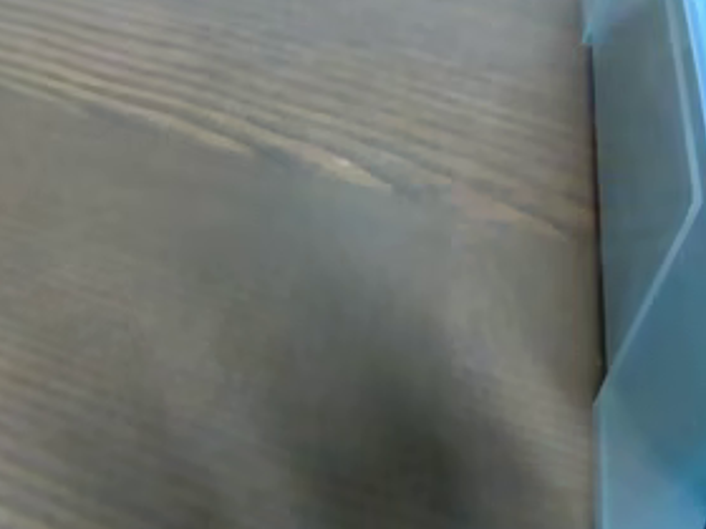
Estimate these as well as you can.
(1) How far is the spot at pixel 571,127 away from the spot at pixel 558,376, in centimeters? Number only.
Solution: 13.3
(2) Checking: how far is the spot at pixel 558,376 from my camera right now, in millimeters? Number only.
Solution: 300
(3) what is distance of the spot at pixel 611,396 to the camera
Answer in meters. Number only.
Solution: 0.281
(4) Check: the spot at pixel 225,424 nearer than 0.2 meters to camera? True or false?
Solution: False.
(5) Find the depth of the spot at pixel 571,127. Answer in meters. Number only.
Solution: 0.381
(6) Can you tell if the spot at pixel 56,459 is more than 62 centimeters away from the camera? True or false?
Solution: False.
